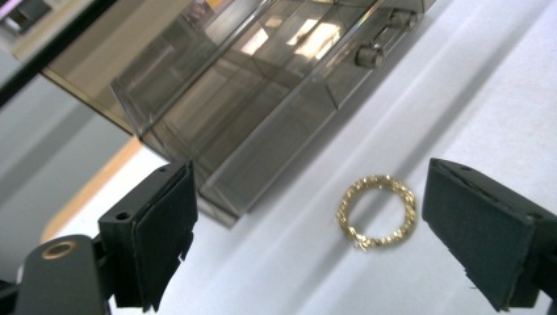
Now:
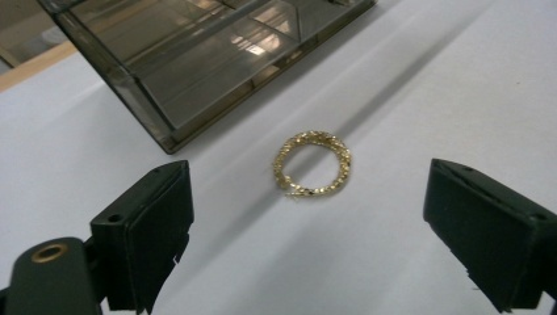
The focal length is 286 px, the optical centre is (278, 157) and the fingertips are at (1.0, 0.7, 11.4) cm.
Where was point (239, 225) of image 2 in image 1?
[314, 279]
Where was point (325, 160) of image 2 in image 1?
[389, 204]
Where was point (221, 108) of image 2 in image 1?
[283, 161]
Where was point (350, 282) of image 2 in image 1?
out of view
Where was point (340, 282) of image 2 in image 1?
out of view
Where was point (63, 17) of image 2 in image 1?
[148, 136]
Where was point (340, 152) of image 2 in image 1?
[403, 195]
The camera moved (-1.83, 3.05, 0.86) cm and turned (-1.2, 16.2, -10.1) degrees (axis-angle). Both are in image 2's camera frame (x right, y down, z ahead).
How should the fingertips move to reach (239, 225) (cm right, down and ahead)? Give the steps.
In image 1: (314, 279)
Lens distortion: small
Corrected for the turn = (314, 279) rotated by (1.2, -16.2, 10.1) degrees = (211, 271)
Shift in y = 271 − 225 = 46 px
Pixels from centre = 271 − 157 = 114 px
Depth = (focal length × move down − pixels from centre × move ahead) / shift = (286 × 3.05 − 114 × 0.86) / 46 = (872.3 − 98.04) / 46 = 774.26 / 46 = 16.8 cm
Right of the camera = (x − centre x) × depth / focal length = (239 − 278) × 16.8 / 286 = -2.3 cm
Down from the camera = (y − centre y) × depth / focal length = (225 − 157) × 16.8 / 286 = 4.0 cm
Offset = (right, down, depth) − fingertips = (-2.3, 4.0, 16.8) − (1.0, 0.7, 11.4) = (-3.3, 3.3, 5.4) cm
Would the fingertips close on that exact spot? no
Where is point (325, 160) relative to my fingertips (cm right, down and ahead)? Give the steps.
In image 1: (389, 204)
Lens distortion: small
Corrected for the turn = (389, 204) rotated by (1.2, -16.2, 10.1) degrees = (295, 206)
Shift in y = 206 − 160 = 46 px
Pixels from centre = 206 − 157 = 49 px
Depth = (focal length × move down − pixels from centre × move ahead) / shift = (286 × 3.05 − 49 × 0.86) / 46 = (872.3 − 42.14) / 46 = 830.16 / 46 = 18.0 cm
Right of the camera = (x − centre x) × depth / focal length = (325 − 278) × 18.0 / 286 = 3.0 cm
Down from the camera = (y − centre y) × depth / focal length = (160 − 157) × 18.0 / 286 = 0.2 cm
Offset = (right, down, depth) − fingertips = (3.0, 0.2, 18.0) − (1.0, 0.7, 11.4) = (2.0, -0.5, 6.6) cm
Would the fingertips close on that exact spot? no
